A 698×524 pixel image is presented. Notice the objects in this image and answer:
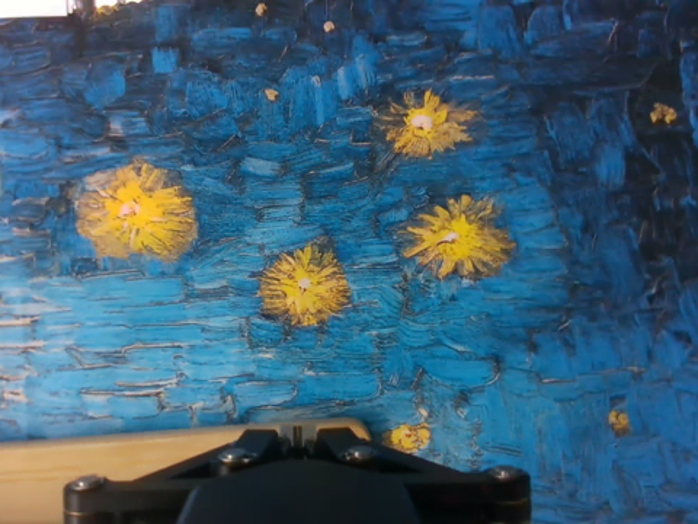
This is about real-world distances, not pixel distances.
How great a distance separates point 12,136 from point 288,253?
17.3 cm

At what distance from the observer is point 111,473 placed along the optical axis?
363mm

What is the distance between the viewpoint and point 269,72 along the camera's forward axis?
38.0cm

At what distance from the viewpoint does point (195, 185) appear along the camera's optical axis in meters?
0.378

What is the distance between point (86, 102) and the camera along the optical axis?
0.372 m

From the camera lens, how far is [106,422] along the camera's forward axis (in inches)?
14.81

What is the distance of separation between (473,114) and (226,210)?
155mm

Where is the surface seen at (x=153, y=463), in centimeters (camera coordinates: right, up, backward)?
(-11.0, -11.3, -36.5)

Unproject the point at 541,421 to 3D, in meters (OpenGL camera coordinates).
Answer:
(0.113, -0.094, -0.396)

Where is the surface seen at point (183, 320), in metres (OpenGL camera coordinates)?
(-0.096, -0.034, -0.379)

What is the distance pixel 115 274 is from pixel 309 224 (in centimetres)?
11.6

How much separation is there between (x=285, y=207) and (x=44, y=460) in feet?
0.644

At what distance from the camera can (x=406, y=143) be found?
387mm

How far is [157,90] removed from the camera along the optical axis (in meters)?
0.375

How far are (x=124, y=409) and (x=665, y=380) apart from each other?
1.043ft

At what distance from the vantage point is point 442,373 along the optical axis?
39.1 cm

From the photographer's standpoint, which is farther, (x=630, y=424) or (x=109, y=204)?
(x=630, y=424)

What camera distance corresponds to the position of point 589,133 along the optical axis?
396 mm

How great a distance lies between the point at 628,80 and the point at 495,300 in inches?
5.95
